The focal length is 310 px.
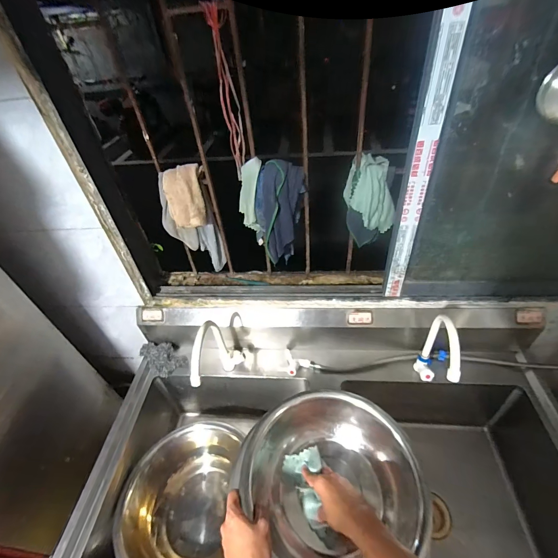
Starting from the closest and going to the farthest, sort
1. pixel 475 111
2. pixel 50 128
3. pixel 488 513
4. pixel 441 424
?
pixel 475 111, pixel 50 128, pixel 488 513, pixel 441 424

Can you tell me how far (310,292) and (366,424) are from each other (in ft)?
1.286

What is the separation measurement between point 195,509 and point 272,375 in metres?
0.430

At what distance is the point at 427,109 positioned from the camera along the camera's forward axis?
573 millimetres

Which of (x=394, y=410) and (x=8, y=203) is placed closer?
(x=8, y=203)

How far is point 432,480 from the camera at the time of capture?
1.028 m

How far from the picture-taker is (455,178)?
684mm

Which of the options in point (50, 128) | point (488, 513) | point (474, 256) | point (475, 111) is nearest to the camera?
point (475, 111)

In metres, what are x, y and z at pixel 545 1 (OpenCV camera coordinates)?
(0.408, -0.426, 0.464)

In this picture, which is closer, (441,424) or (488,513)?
(488,513)

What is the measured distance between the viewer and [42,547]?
99.3 cm

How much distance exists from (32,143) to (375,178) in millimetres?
792

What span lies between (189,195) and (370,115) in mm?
486

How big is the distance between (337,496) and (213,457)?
0.519 metres

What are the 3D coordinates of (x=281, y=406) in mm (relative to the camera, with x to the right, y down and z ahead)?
(6, 278, 678)

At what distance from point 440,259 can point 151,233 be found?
87.9 cm

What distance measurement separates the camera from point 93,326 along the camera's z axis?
3.544 ft

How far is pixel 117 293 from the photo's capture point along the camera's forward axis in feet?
3.255

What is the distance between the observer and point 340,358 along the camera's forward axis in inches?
37.56

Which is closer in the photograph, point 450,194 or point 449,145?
point 449,145

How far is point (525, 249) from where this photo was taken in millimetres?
792

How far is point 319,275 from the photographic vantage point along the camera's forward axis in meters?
1.032

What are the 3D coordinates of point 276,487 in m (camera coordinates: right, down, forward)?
(-0.006, 0.423, 0.636)
